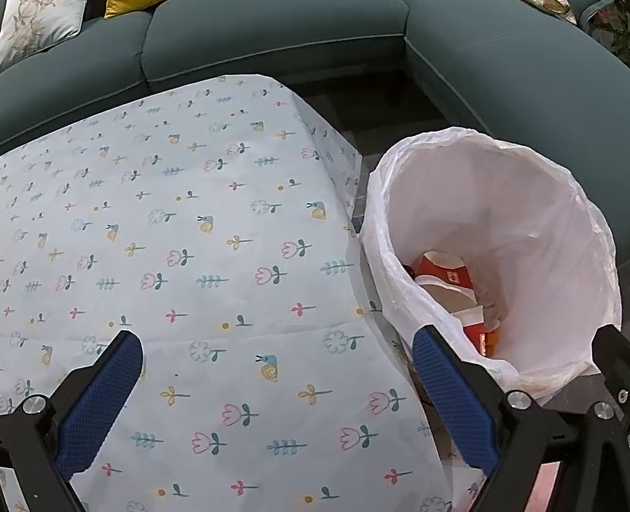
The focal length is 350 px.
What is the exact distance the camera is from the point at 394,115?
1034 mm

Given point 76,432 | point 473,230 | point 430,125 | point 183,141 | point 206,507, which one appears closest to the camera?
point 76,432

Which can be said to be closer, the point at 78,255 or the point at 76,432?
the point at 76,432

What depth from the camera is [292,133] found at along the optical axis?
343mm

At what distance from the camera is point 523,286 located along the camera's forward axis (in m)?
0.374

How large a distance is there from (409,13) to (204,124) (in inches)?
27.72

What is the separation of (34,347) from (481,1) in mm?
1142

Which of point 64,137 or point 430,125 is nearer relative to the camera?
point 64,137

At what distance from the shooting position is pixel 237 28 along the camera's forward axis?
66.2 centimetres

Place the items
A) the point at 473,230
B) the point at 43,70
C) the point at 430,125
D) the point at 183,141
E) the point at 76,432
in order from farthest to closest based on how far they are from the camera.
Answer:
the point at 430,125 → the point at 43,70 → the point at 473,230 → the point at 183,141 → the point at 76,432

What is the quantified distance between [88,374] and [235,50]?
2.629ft

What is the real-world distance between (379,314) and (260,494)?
0.484ft

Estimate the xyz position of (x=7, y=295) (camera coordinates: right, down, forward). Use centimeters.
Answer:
(-30.8, 4.8, 24.7)

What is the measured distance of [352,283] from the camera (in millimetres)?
251

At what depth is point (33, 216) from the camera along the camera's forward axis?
11.77 inches

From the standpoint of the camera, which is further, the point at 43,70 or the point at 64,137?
the point at 43,70

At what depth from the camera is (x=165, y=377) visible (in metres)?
0.220

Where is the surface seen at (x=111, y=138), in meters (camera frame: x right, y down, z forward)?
(-0.253, -0.146, 0.361)

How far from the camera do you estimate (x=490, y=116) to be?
54.8 cm

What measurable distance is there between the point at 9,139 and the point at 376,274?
975mm

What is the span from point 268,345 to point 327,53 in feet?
2.512

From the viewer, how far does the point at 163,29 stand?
0.665 metres

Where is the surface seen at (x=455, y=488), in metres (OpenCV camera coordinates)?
(0.103, 0.163, 0.188)
